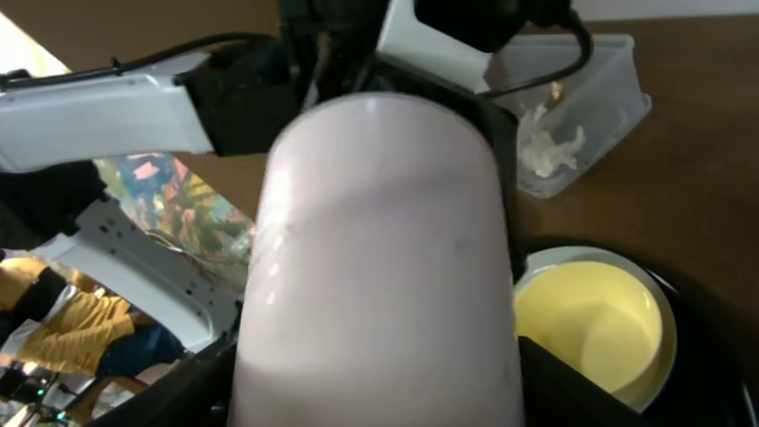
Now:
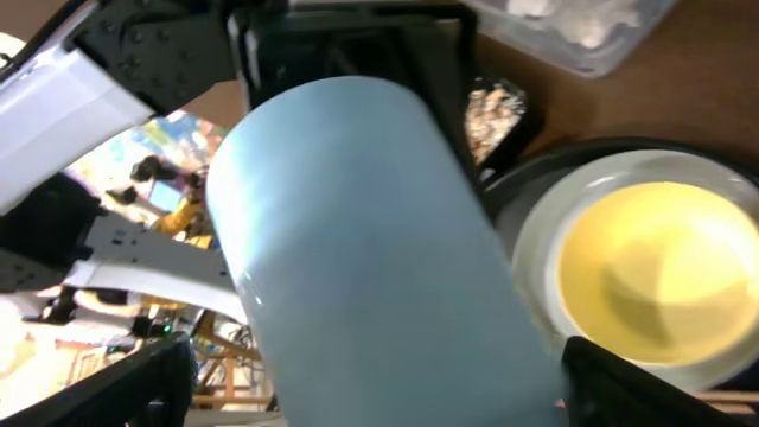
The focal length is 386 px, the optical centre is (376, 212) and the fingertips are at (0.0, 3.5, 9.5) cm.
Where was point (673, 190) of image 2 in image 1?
[597, 269]
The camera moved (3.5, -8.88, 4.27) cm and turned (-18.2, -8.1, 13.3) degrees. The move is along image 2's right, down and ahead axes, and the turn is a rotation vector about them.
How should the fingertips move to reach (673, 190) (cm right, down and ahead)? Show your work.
Same point in image 1: (597, 269)
Lens distortion: small
Corrected for the turn = (597, 269) rotated by (18.2, 8.1, -13.3) degrees = (677, 79)
Parallax in y = 79 - 190 = -111 px
Pixels from centre = 79 - 212 = -133 px
Depth = (focal length * move down - pixels from centre * move ahead) / parallax = (386 * (-8.88) - (-133) * 4.27) / (-111) = (-3427.68 - (-567.91)) / (-111) = -2859.77 / (-111) = 25.8 cm
Right of the camera: about 20.1 cm
Down from the camera: about -1.5 cm
Offset = (right, down, depth) - fingertips = (20.1, -1.5, 25.8) - (0.0, 3.5, 9.5) = (20.1, -5.0, 16.3) cm
Is that point where the fingertips would close? no
